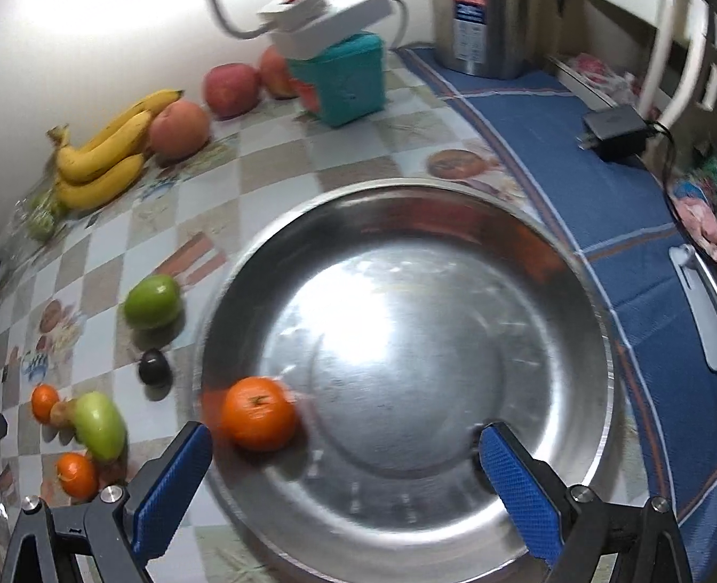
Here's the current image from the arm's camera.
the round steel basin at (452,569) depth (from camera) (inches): 4.2
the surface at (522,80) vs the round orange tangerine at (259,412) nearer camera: round orange tangerine at (259,412)
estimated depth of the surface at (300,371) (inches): 7.3
